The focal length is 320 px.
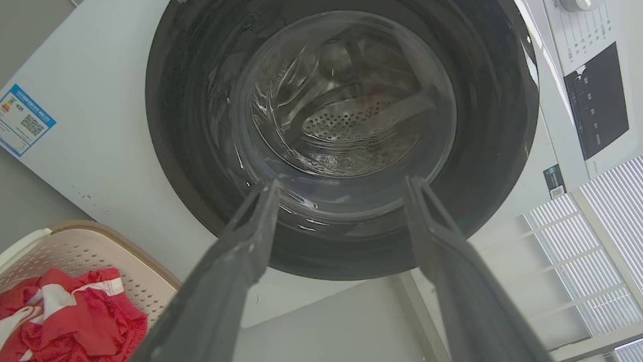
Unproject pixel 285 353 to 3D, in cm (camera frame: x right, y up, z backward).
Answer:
(-9.6, -45.9, -86.4)

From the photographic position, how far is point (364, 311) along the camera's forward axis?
1.355 metres

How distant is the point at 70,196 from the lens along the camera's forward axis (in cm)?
54.6

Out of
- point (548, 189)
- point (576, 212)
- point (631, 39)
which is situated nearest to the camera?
point (631, 39)

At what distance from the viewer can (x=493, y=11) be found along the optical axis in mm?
316

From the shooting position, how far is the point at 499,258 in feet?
5.763

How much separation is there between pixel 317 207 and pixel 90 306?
0.338 m

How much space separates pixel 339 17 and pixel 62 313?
1.575ft

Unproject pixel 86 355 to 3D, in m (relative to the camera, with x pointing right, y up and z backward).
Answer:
(-0.309, -0.230, -0.434)

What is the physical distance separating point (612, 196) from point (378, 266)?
171.6 centimetres

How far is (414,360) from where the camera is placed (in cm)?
155.5

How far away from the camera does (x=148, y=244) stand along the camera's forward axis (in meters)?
0.598

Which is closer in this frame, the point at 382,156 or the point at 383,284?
the point at 382,156

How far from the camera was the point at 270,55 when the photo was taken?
41.8 cm

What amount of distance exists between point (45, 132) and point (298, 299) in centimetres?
51.5

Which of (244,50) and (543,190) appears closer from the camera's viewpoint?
(244,50)

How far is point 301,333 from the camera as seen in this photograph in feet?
3.128

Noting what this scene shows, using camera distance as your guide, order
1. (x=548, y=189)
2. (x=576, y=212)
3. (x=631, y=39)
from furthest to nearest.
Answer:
1. (x=576, y=212)
2. (x=548, y=189)
3. (x=631, y=39)

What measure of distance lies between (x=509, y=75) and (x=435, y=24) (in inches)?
4.22

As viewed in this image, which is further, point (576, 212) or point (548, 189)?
point (576, 212)

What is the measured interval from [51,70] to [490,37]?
1.826ft

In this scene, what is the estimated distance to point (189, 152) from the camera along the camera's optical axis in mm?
444

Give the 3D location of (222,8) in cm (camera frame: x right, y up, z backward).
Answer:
(-10.9, 19.0, -34.7)
